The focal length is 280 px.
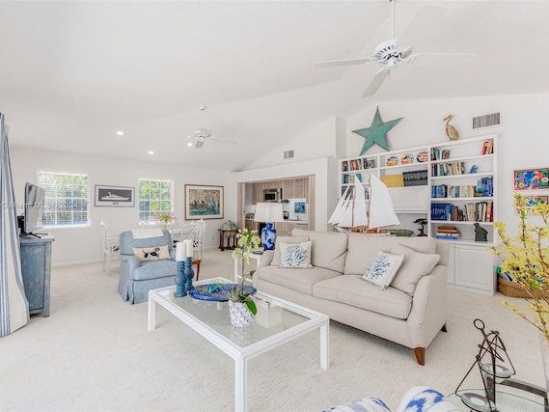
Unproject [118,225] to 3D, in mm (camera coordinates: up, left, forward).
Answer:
(-437, 3560, 6149)

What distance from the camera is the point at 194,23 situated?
7.71 ft

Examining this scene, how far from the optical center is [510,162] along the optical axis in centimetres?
426

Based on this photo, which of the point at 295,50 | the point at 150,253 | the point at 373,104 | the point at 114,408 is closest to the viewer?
the point at 114,408

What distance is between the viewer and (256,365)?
2.17 metres

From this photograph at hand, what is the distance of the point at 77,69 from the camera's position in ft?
9.05

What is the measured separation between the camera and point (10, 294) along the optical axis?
2.60 metres

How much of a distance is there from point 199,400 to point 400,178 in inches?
189

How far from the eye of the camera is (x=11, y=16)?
1.91 meters

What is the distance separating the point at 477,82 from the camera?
156 inches

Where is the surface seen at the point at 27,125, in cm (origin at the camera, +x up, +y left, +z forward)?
(124, 382, 412)

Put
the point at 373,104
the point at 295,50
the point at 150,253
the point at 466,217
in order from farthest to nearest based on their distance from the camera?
the point at 373,104 → the point at 466,217 → the point at 150,253 → the point at 295,50

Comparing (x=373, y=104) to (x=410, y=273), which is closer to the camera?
(x=410, y=273)

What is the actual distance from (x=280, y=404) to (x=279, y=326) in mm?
465

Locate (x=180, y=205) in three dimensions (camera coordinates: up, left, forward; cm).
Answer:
(3, 247, 718)

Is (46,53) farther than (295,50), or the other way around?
(295,50)

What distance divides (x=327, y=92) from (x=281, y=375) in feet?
14.3

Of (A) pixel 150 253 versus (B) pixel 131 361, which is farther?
(A) pixel 150 253

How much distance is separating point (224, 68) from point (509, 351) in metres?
3.97

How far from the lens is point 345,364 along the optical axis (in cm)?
222

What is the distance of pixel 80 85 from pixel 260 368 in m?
3.52

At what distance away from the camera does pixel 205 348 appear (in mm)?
2374

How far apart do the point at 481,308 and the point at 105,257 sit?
6.45m
